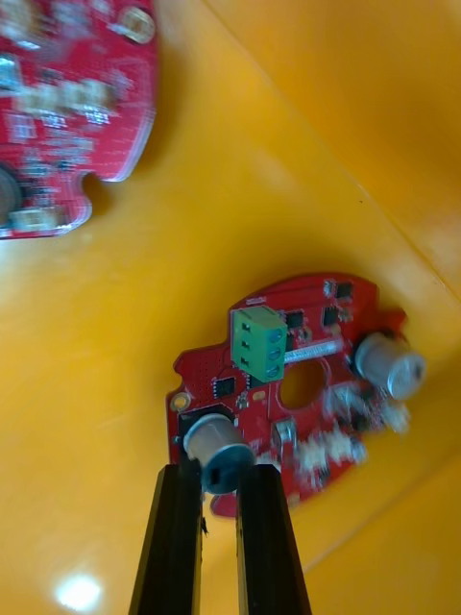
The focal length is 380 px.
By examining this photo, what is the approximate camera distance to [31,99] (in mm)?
89

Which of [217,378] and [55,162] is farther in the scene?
[217,378]

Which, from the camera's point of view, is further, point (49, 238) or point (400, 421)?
point (400, 421)

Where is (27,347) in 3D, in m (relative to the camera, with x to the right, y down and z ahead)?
(-0.064, 0.016, 0.123)

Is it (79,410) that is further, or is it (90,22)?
(79,410)

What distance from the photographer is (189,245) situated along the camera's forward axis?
11.8 centimetres

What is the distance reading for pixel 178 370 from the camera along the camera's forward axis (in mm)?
117

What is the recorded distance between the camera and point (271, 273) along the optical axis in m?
0.12

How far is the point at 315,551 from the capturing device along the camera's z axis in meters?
0.17

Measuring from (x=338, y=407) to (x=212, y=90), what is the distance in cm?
11.2

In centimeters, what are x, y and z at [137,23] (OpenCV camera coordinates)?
(-1.9, -6.2, 8.4)

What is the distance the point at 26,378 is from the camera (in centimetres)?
12.7

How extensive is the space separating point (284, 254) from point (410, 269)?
46mm

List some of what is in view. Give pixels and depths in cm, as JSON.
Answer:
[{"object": "round red circuit board", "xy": [298, 383], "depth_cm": 13.3}]

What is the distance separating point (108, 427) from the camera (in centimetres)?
13.7

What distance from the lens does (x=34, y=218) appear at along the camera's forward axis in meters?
0.09

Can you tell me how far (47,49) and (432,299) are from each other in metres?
0.14

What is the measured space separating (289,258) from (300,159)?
3.0 cm
